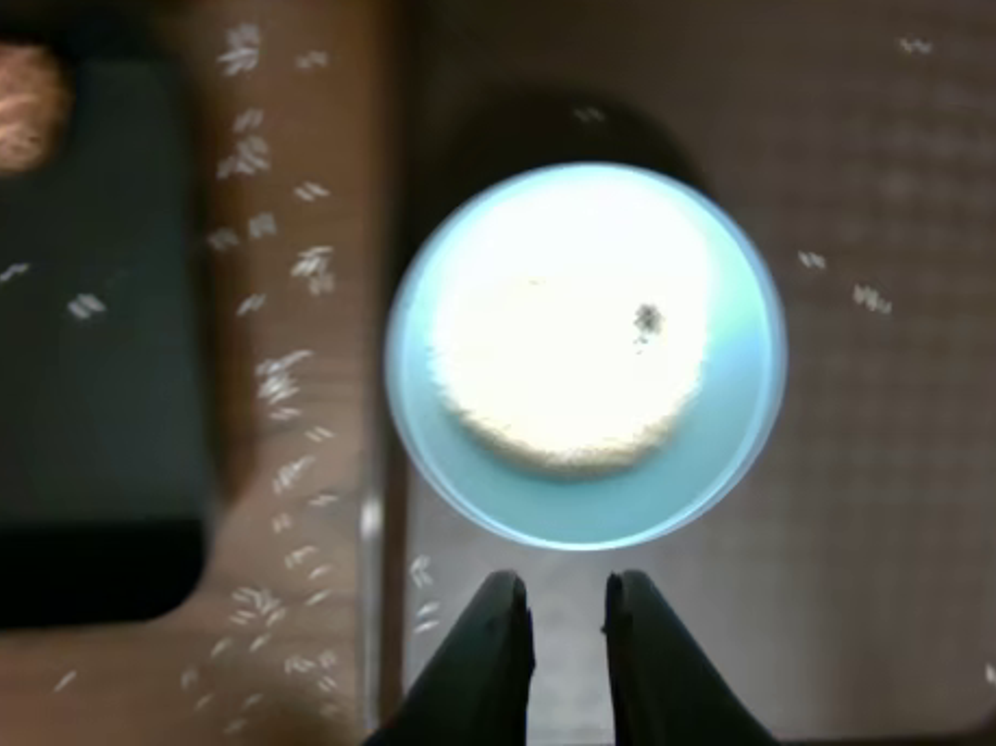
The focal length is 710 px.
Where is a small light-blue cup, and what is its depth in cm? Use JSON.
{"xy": [623, 507], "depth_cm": 25.1}
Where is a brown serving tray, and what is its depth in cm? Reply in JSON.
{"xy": [907, 112], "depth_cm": 26.9}
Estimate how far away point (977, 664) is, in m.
0.312
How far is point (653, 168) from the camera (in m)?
0.258
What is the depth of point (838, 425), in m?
0.284
